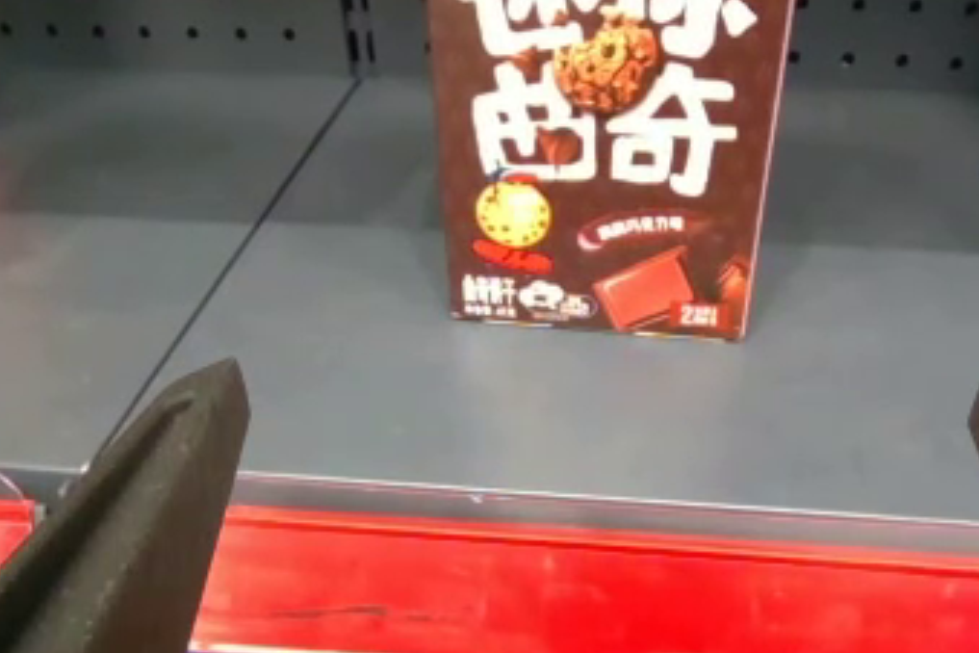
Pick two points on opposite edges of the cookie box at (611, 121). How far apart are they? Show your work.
Real span ≈ 9.0 cm
Opposite edges: (440, 121), (775, 121)
Span in pixels = 775 - 440 = 335 px
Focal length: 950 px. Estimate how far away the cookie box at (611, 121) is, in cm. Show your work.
Depth = focal length × real span / span in pixels = 950 × 9.0 / 335 = 25.5 cm
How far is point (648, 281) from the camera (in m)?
0.289
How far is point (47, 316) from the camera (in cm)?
30.9
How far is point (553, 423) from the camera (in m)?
0.267
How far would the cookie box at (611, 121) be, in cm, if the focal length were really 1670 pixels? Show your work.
Depth = focal length × real span / span in pixels = 1670 × 9.0 / 335 = 44.9 cm
